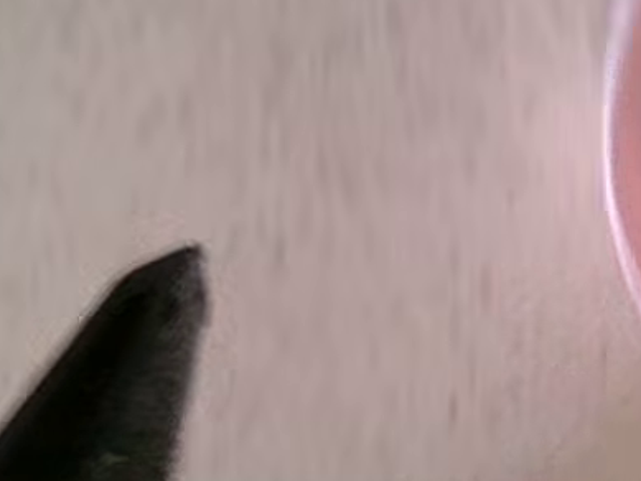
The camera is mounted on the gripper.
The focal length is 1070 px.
Depth of the surface at [244, 282] from the viewer, in inches?
It's about 8.8 inches away.
Estimate the distance between the camera and the surface at [424, 287]. Measure in inches.
Depth: 8.8 inches.
What depth would a depth sensor at the camera report for the surface at [453, 172], in inches?
Estimated at 8.5 inches.
What's the camera depth reading for the surface at [411, 33], in inches?
The camera is 8.2 inches from the surface at [411, 33].
What distance is there between the surface at [65, 172] and the surface at [411, 33], in inches?
It's about 2.8 inches.
